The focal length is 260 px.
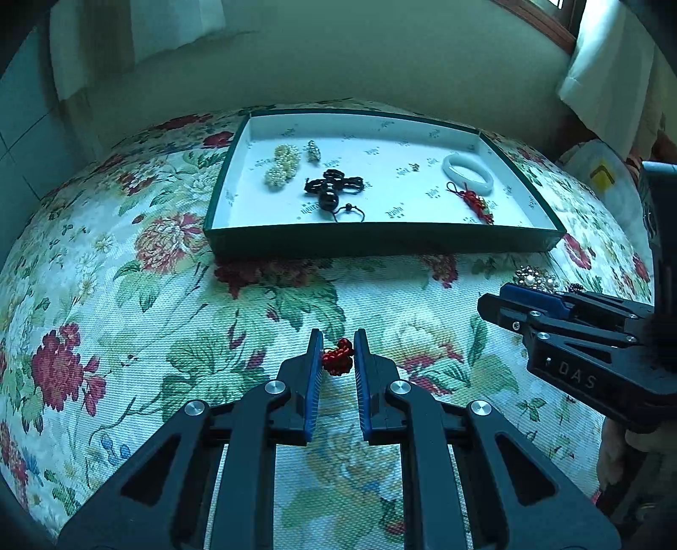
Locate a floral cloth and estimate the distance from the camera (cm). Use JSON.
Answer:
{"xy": [126, 262], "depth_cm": 16.7}

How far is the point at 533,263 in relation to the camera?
0.209m

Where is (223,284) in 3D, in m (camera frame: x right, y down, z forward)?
(-0.079, 0.007, 0.167)

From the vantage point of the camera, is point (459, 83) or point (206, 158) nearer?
point (206, 158)

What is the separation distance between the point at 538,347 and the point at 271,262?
169 millimetres

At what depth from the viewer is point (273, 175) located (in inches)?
8.68

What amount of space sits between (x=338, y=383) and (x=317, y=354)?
48 mm

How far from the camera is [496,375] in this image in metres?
0.144

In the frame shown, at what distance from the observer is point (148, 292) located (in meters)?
0.155

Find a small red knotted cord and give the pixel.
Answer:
(338, 358)

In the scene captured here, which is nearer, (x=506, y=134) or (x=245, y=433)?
(x=245, y=433)

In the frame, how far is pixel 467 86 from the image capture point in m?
0.450

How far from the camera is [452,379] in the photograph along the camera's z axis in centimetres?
14.3

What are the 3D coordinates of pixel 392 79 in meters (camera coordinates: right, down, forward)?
(0.117, -0.421, 0.442)

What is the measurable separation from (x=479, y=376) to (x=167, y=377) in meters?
0.197

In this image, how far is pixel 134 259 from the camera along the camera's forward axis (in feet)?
0.557

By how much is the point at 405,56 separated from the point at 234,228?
53.9cm

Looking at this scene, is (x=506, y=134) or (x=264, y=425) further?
(x=506, y=134)

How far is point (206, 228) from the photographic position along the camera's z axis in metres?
0.149
